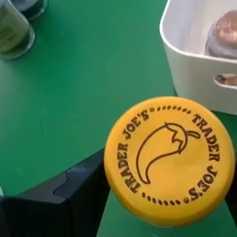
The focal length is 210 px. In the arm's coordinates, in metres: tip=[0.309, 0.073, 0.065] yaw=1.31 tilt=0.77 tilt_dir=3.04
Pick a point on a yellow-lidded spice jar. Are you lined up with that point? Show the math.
Yellow-lidded spice jar: at (169, 160)
Where the gripper would land if it went straight down: (163, 157)
Gap right in the image ≈ 0.005 m
Gap up in the image ≈ -0.009 m
Image right, in the arm's axes = (cos(yaw), sin(yaw)) = (cos(1.31), sin(1.31)) = (0.258, 0.966)
Image up, in the arm's axes = (-sin(yaw), cos(yaw)) = (-0.966, 0.258)
Move = gap right × image right + gap up × image up = 0.005 × (0.258, 0.966) + (-0.009) × (-0.966, 0.258) = (0.010, 0.003) m
Target = tip + move = (0.309, 0.073) + (0.010, 0.003) = (0.319, 0.076) m
Distance to move = √(0.010² + 0.003²) = 0.010 m
Lined up (within 0.02 m)? 0.010 < 0.02, so yes
